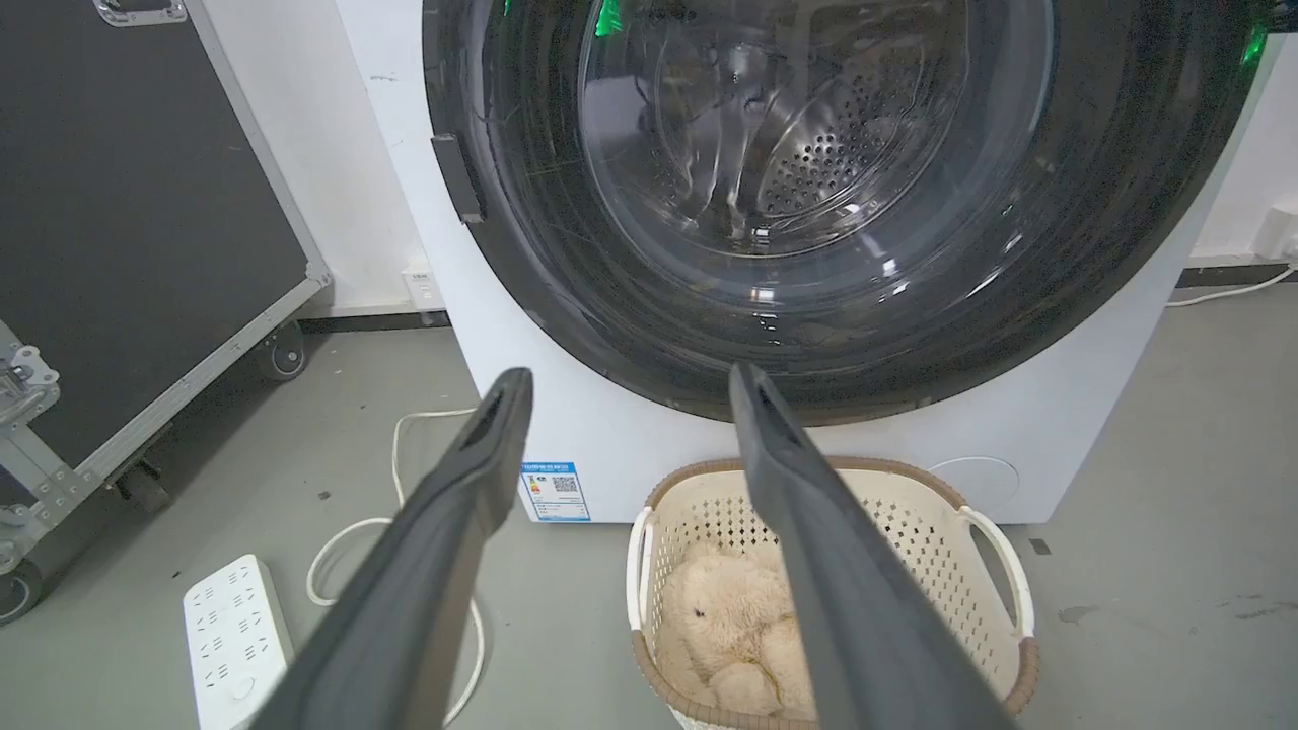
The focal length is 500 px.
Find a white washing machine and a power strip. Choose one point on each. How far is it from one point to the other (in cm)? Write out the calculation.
White washing machine: pixel (863, 194), depth ≈ 39.0 cm
Power strip: pixel (236, 635), depth ≈ 55.2 cm
Gap in the image plane ≈ 78.7 cm
Depth gap = 55.2 − 39.0 = 16.2 cm
Distance = √(gap in the image plane² + depth gap²) = √(78.7² + 16.2²) = 80.4 cm
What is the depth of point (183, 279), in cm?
78.9
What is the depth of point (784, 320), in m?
0.40
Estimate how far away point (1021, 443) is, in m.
0.47
